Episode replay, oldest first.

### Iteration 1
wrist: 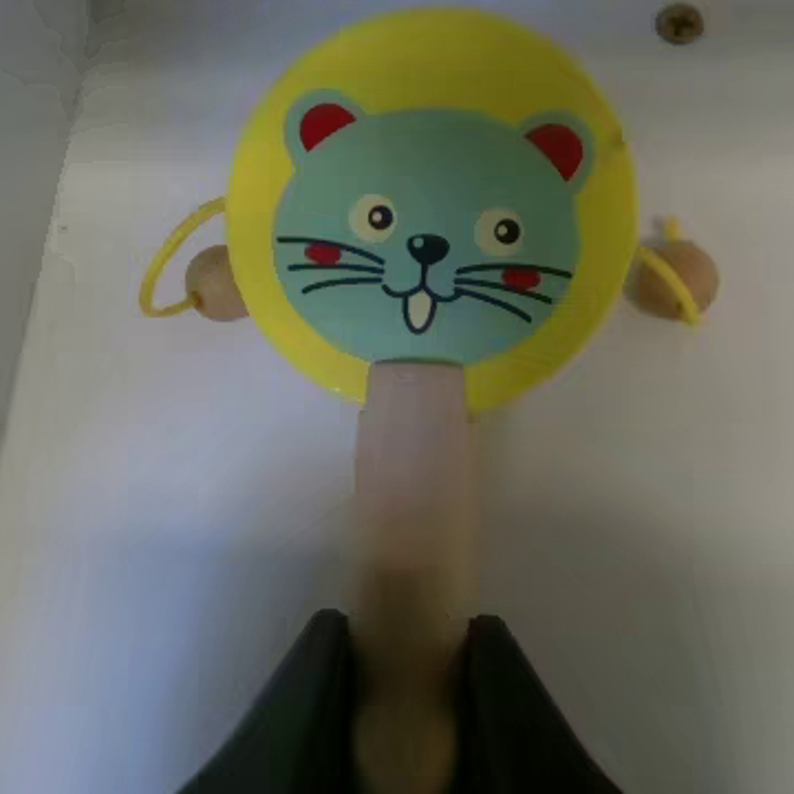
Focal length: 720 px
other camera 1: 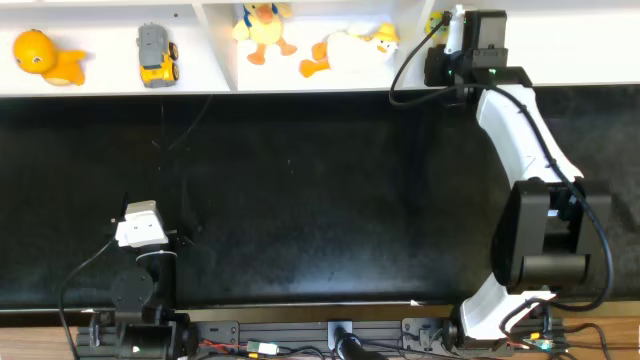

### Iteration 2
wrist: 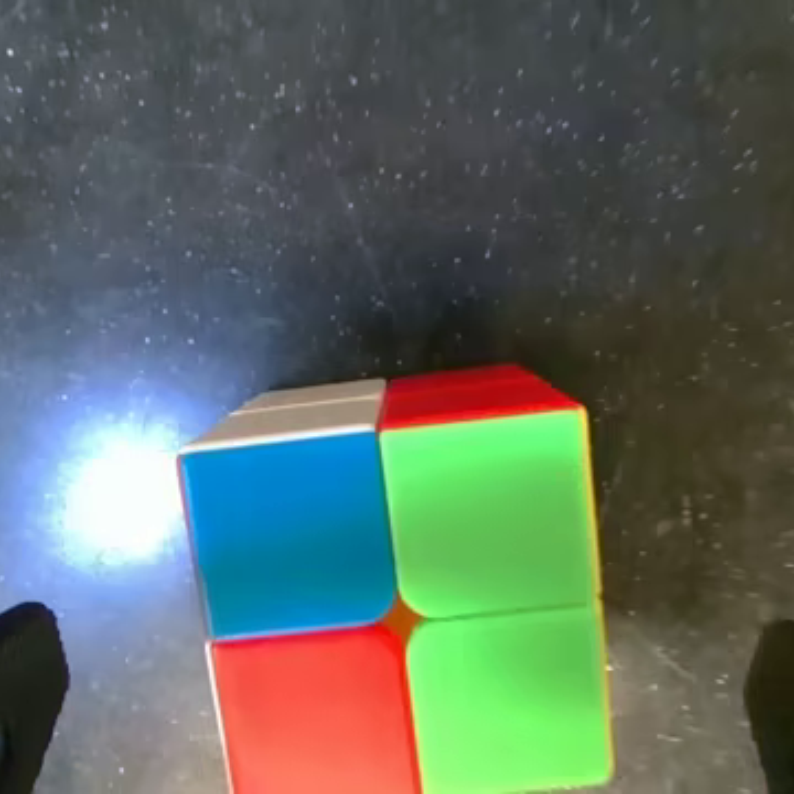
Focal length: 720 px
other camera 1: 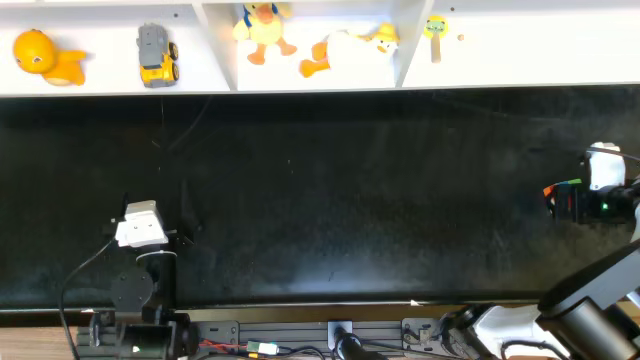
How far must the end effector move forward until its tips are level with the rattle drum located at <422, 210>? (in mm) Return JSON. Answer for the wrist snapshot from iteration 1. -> {"value_mm": 19}
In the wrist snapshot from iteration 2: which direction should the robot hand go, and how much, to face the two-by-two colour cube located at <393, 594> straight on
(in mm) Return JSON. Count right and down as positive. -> {"right_mm": -2, "down_mm": -13}
